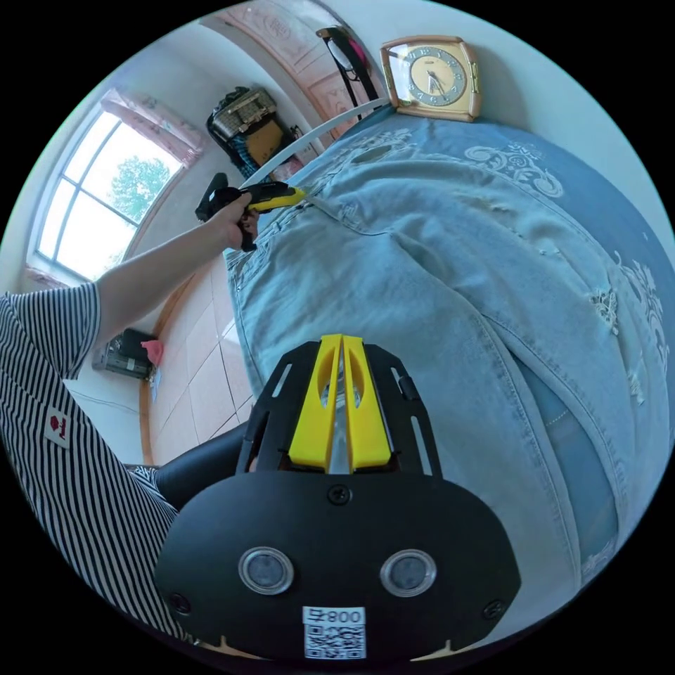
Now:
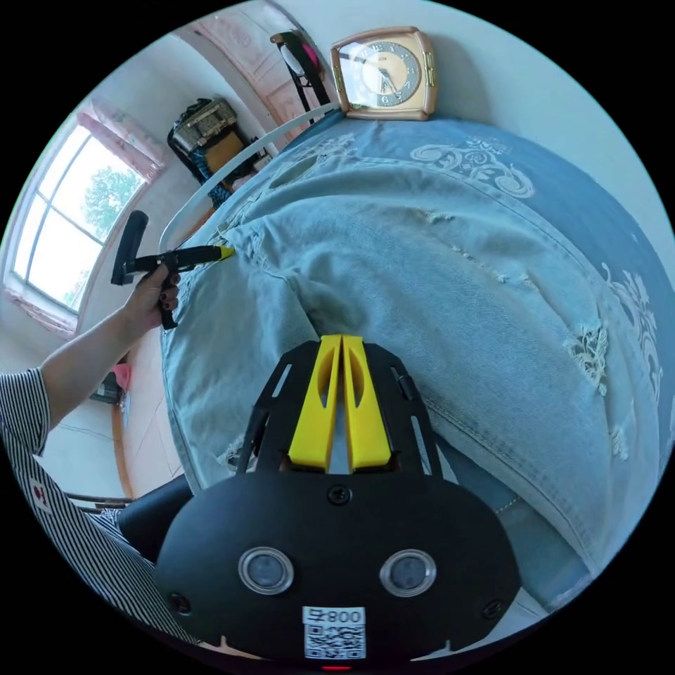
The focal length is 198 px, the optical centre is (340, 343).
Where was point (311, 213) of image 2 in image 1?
[399, 191]
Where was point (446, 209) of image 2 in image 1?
[501, 202]
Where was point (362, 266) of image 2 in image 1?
[448, 233]
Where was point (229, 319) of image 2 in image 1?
[326, 268]
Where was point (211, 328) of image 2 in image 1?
[303, 277]
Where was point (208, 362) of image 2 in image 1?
[303, 303]
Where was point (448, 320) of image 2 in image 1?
[510, 273]
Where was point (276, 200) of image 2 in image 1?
[362, 176]
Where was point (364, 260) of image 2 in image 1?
[449, 229]
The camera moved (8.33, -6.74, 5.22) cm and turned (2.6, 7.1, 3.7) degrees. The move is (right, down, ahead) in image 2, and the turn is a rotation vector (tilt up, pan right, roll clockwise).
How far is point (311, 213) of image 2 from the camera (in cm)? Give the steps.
Match in image 1: (399, 191)
Lens distortion: too large to triangulate
Depth ≈ 22.0 cm
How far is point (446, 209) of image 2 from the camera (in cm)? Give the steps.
Match in image 1: (501, 202)
Lens distortion: too large to triangulate
Depth ≈ 17.9 cm
